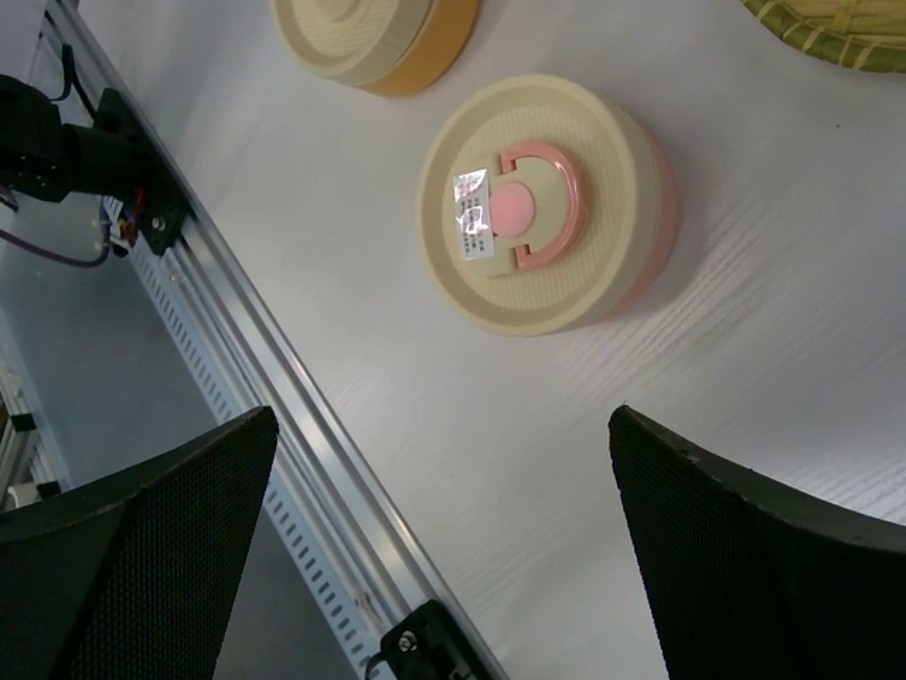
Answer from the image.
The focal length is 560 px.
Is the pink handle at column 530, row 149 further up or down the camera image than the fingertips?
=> up
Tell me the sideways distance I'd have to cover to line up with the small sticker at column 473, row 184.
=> right 1.4 cm
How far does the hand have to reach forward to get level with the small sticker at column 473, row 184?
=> about 14.4 cm
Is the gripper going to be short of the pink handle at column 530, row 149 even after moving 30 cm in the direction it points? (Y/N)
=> N
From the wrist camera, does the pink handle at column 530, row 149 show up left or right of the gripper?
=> right
